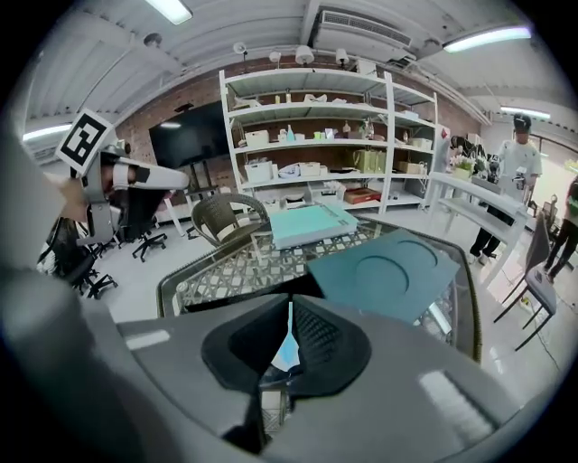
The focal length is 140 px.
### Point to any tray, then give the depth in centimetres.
(385, 271), 18.4 centimetres

